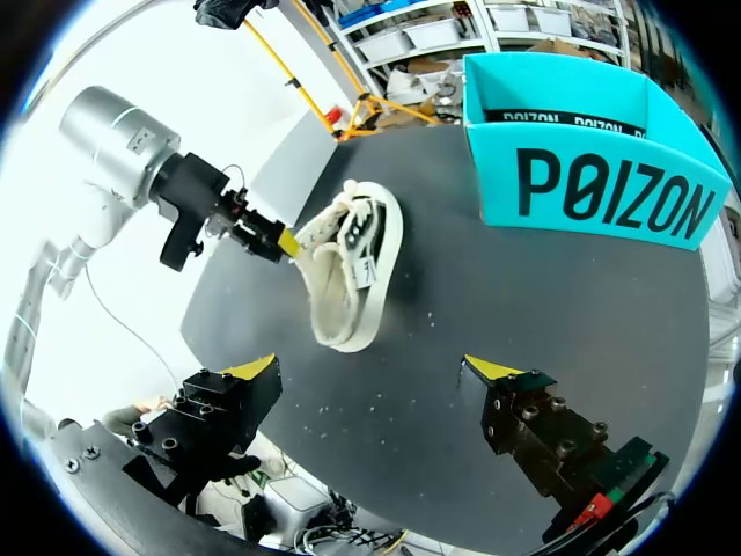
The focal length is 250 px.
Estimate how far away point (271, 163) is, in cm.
43.4
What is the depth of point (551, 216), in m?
0.231
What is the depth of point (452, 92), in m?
1.254
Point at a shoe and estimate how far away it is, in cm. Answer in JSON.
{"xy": [349, 261], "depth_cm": 28.4}
